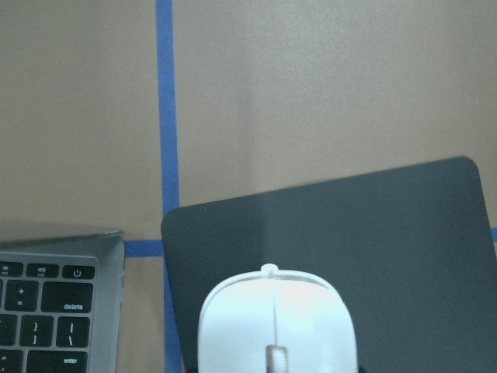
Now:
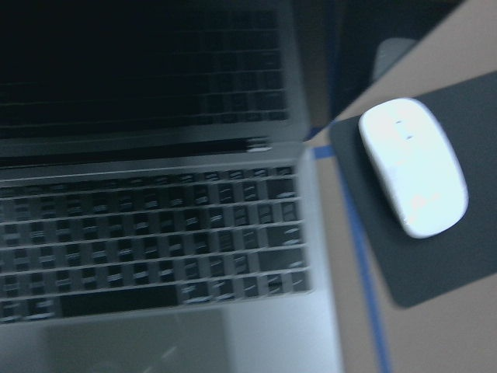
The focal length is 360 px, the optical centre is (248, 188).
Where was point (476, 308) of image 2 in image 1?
out of view
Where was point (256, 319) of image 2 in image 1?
out of view
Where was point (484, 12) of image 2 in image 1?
[336, 131]
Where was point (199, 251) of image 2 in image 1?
out of view
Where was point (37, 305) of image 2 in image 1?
out of view
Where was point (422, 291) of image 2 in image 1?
out of view
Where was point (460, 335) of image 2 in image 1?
out of view
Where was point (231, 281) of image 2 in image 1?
out of view
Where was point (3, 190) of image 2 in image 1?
out of view
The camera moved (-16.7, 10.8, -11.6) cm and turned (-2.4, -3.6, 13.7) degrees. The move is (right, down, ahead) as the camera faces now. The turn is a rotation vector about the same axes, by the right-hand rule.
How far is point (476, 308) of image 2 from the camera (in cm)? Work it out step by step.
In image 1: out of view, so can't triangulate
Depth by eye: about 33.0 cm
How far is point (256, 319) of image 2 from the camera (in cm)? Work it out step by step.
In image 1: out of view, so can't triangulate
Depth by eye: about 31.1 cm
